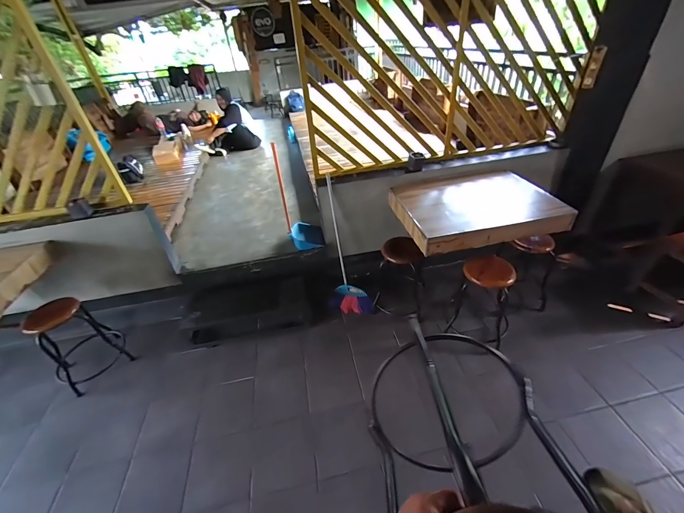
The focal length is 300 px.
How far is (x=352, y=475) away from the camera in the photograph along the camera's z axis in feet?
4.60

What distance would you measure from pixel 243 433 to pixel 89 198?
1651mm

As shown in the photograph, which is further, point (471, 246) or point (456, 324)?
point (456, 324)

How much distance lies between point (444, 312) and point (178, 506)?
173.1 cm

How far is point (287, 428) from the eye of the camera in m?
1.58

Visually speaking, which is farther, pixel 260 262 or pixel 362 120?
pixel 260 262

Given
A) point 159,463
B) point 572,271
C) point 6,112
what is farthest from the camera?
point 572,271

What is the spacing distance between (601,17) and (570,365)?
1943 millimetres

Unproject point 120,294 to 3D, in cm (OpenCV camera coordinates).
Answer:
(-152.3, 25.8, 203.3)

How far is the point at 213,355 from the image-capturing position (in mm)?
1893

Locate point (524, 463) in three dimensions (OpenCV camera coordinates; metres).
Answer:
(0.823, 0.936, 1.339)

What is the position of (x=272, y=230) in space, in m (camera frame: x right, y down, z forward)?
(-0.544, -0.201, 2.321)

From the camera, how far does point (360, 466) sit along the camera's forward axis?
142.1 cm

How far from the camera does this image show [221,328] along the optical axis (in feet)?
6.50

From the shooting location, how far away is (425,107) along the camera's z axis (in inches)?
72.06

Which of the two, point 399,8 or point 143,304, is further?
point 143,304

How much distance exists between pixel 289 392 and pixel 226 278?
2.867ft

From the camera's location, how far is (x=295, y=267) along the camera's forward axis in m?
2.17

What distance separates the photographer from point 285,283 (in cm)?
215.8

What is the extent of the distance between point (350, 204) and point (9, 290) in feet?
6.16

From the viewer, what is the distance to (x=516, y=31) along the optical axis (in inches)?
66.50

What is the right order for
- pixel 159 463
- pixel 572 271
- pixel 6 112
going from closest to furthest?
pixel 159 463 < pixel 6 112 < pixel 572 271

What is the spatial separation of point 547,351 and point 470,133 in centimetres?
150.5
